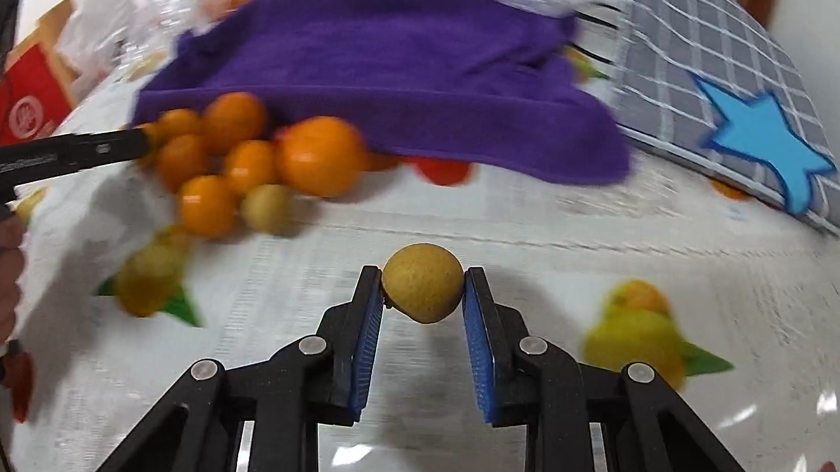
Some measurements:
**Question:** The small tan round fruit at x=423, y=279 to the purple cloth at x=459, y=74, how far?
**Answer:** Approximately 188 mm.

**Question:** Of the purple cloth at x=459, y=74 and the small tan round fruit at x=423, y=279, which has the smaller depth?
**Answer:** The small tan round fruit.

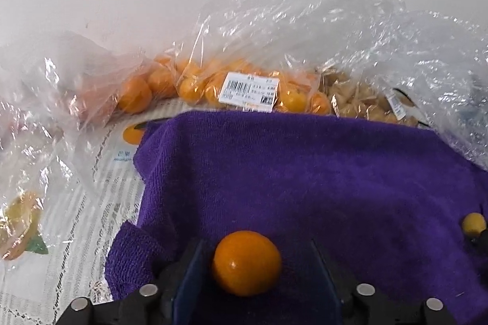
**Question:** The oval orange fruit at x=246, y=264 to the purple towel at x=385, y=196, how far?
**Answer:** Approximately 139 mm.

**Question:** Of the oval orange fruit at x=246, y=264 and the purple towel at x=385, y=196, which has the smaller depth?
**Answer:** The oval orange fruit.

